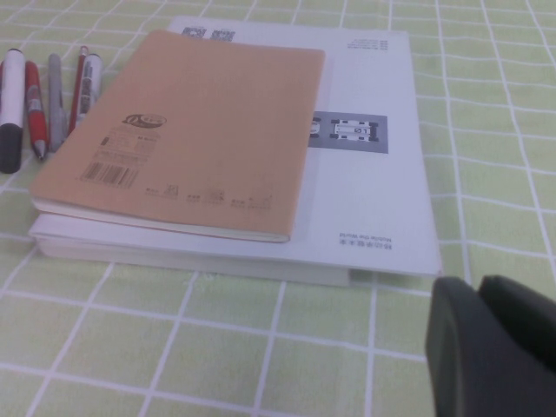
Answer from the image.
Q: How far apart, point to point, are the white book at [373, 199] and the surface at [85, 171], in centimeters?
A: 16.3
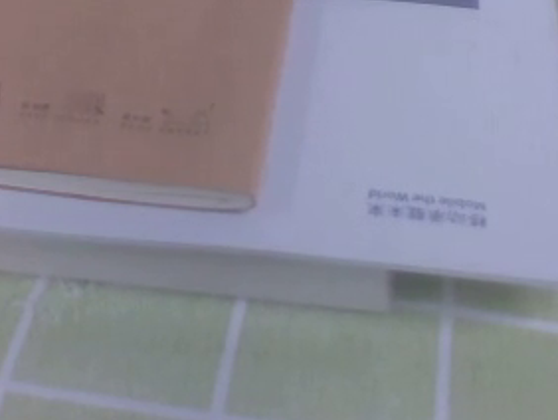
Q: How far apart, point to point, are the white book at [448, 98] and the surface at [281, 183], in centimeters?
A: 5.3
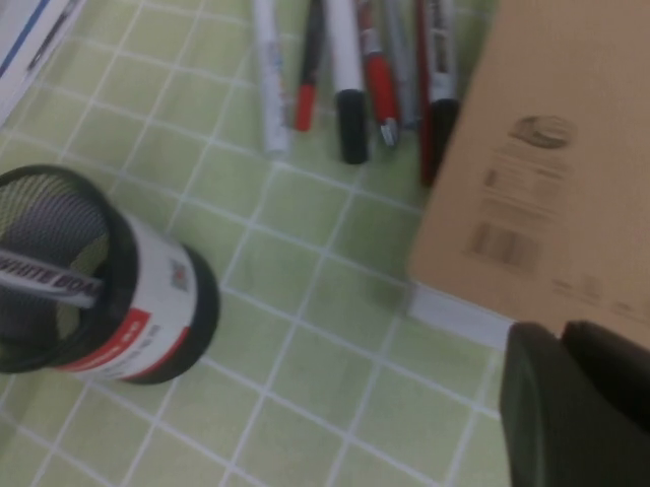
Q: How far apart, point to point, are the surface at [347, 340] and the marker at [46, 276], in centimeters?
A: 14.4
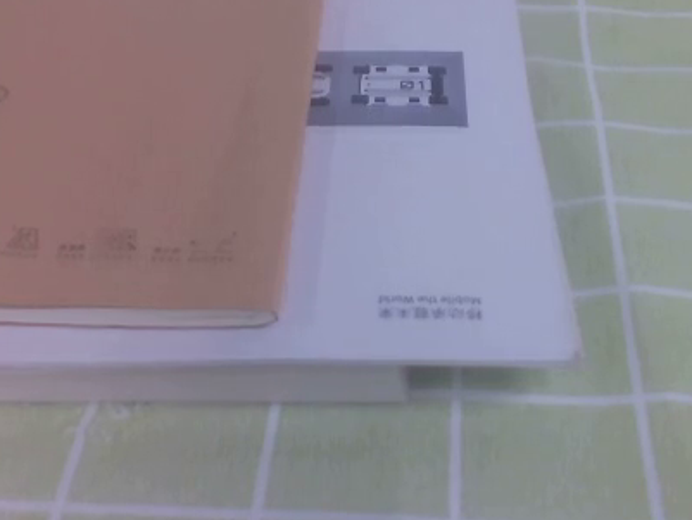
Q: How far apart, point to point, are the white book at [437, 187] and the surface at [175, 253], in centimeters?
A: 8.0
